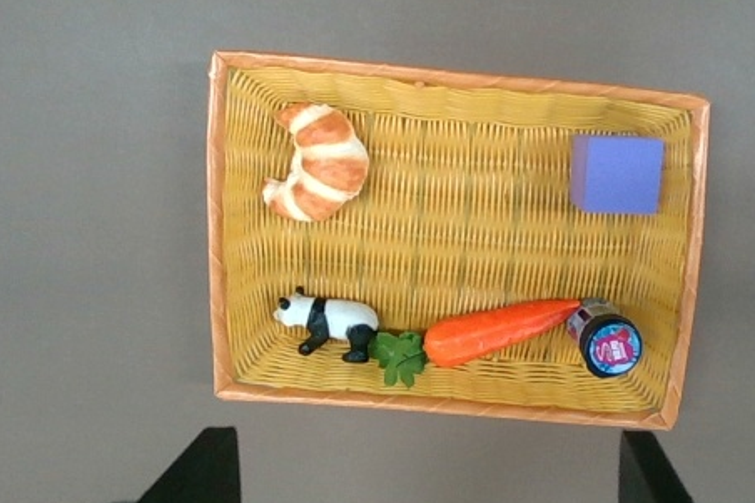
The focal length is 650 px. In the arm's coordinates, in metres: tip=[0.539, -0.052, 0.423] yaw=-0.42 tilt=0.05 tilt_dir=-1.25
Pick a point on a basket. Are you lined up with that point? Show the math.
Basket: at (461, 224)
Where the gripper would land: (442, 235)
Error right in the image ≈ 0.018 m
Error up in the image ≈ 0.009 m
Image right, in the arm's axes = (cos(yaw), sin(yaw)) = (cos(-0.42), sin(-0.42)) = (0.913, -0.408)
Image up, in the arm's axes = (-sin(yaw), cos(yaw)) = (0.408, 0.913)
Move = error right × image right + error up × image up = 0.018 × (0.913, -0.408) + 0.009 × (0.408, 0.913) = (0.020, 0.001) m
New position = tip + move = (0.539, -0.052) + (0.020, 0.001) = (0.559, -0.051) m
Distance to move = √(0.020² + 0.001²) = 0.02002 m
Lined up (within 0.02 m)? 0.02002 ≥ 0.02, so no
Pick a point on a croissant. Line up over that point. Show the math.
Croissant: at (328, 167)
Where the gripper would land: (442, 235)
Error right in the image ≈ -0.090 m
Error up in the image ≈ 0.064 m
Image right, in the arm's axes = (cos(yaw), sin(yaw)) = (cos(-0.42), sin(-0.42)) = (0.913, -0.408)
Image up, in the arm's axes = (-sin(yaw), cos(yaw)) = (0.408, 0.913)
Move = error right × image right + error up × image up = -0.090 × (0.913, -0.408) + 0.064 × (0.408, 0.913) = (-0.056, 0.095) m
New position = tip + move = (0.539, -0.052) + (-0.056, 0.095) = (0.483, 0.043) m
Distance to move = √((-0.056)² + 0.095²) = 0.110 m
Already lined up (within 0.02 m)? 0.110 ≥ 0.02, so no
